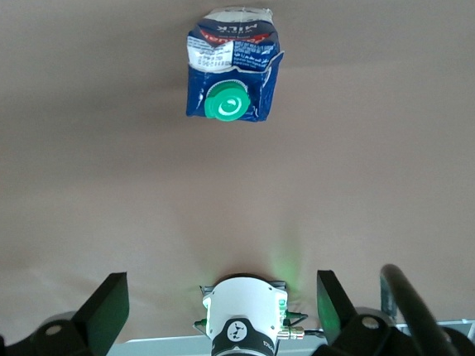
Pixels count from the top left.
distance from camera to the green cap: 24.6 cm
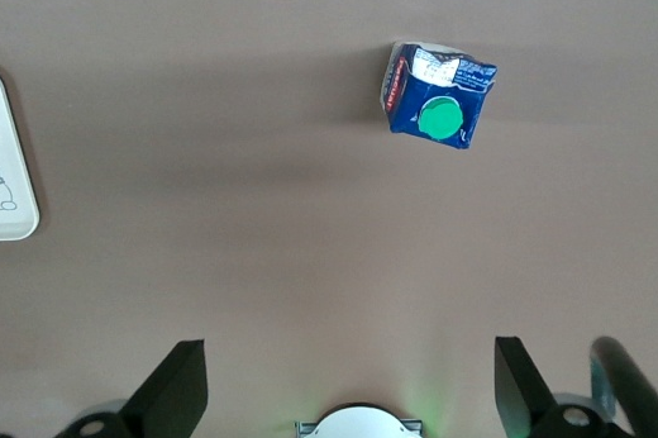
distance from camera to the green cap: 37.1 cm
